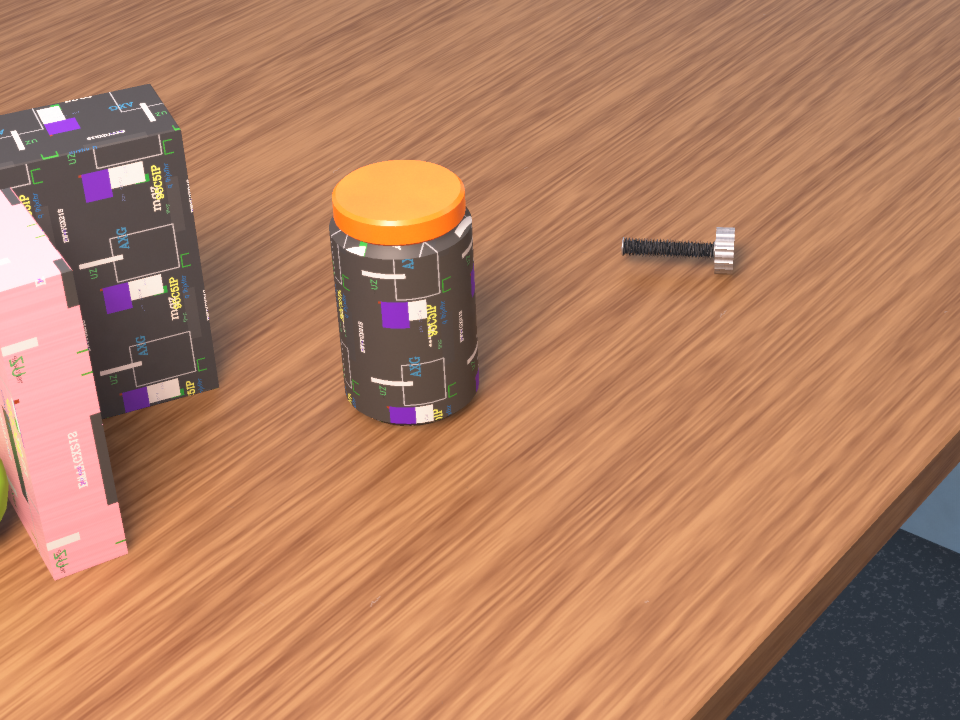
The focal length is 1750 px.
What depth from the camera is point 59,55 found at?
138.7cm

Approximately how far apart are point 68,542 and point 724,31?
73.8 cm

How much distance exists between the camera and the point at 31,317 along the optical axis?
79.0 centimetres

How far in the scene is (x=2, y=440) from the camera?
87.6 cm

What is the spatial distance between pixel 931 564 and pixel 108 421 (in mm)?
1519

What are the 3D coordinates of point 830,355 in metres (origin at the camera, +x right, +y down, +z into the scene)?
(0.201, -0.003, 1.006)

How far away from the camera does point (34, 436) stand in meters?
0.82

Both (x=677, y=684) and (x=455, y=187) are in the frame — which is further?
(x=455, y=187)

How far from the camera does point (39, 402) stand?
0.81 metres

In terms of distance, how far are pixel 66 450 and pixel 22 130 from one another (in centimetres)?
18.5

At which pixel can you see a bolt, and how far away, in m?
(689,249), 1.077 m

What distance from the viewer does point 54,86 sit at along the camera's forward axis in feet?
4.40

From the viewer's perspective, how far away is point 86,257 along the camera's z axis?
0.92 metres

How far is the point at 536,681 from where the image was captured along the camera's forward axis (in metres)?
0.80

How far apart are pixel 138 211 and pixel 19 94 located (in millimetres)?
460

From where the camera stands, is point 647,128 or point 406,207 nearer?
point 406,207

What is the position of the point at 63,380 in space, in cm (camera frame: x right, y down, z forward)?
(-19.3, 1.0, 81.4)

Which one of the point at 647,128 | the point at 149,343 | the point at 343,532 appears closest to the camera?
the point at 343,532
